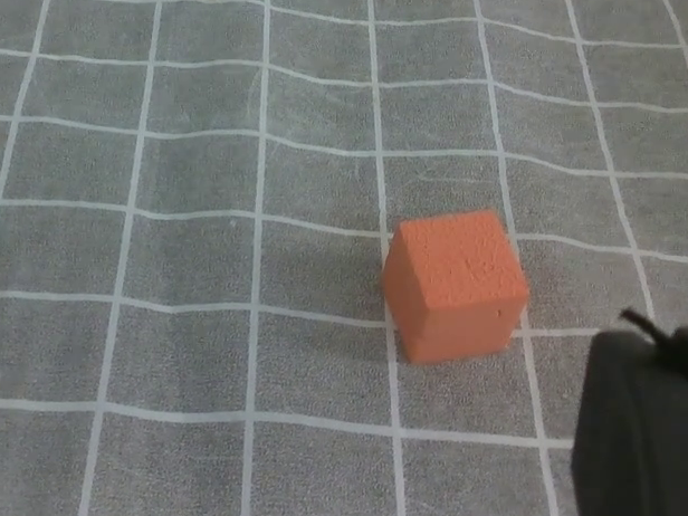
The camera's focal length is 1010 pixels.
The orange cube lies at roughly thirteen inches from the camera.
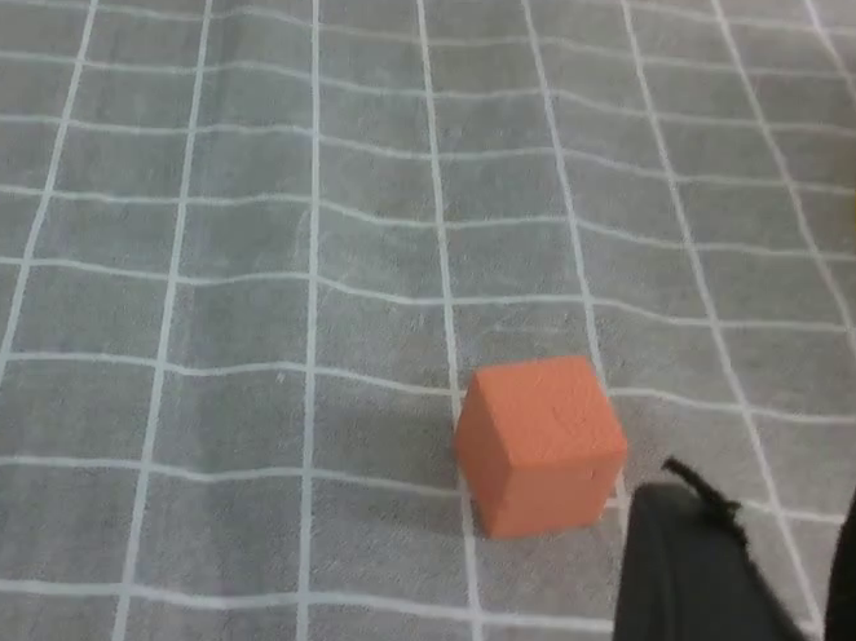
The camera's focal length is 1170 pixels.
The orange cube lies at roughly thirteen inches from the camera.
